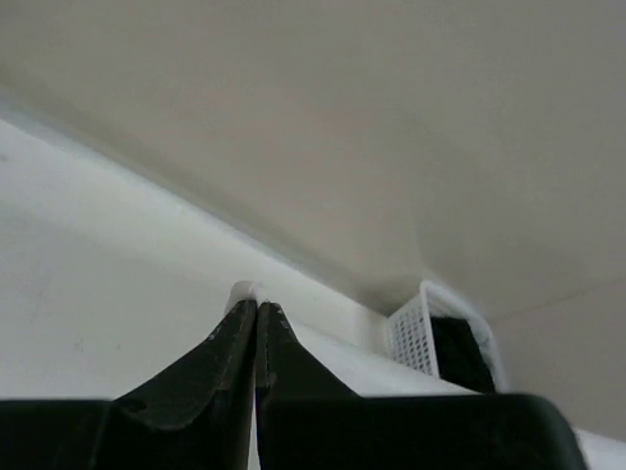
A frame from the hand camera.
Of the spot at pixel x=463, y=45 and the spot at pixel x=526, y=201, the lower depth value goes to the spot at pixel x=463, y=45.
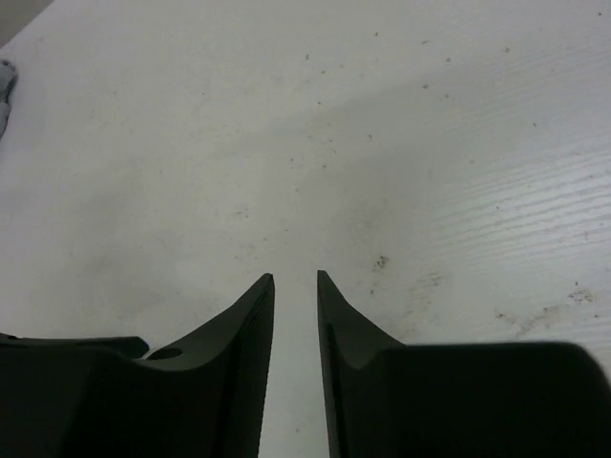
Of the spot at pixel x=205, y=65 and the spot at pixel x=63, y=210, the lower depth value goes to the spot at pixel x=205, y=65.
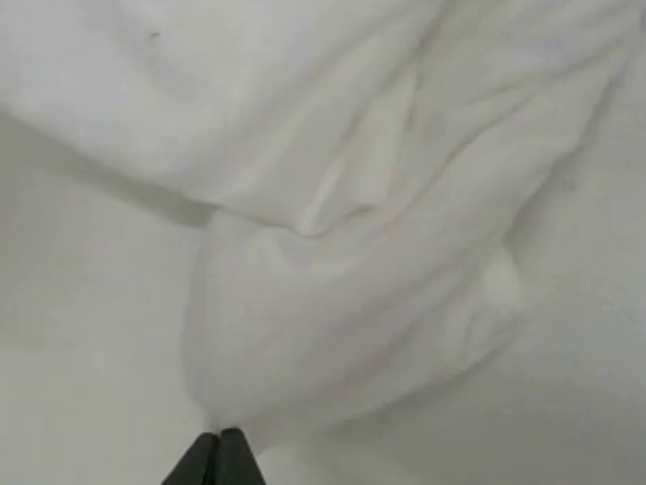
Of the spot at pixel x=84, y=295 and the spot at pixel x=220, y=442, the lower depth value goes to the spot at pixel x=220, y=442.
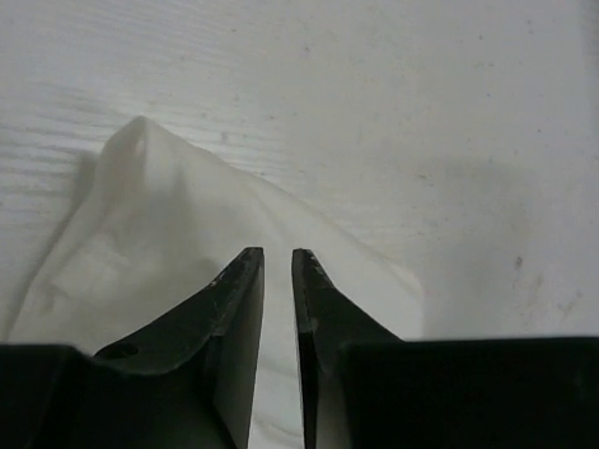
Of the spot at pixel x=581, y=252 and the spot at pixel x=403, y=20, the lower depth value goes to the spot at pixel x=403, y=20.
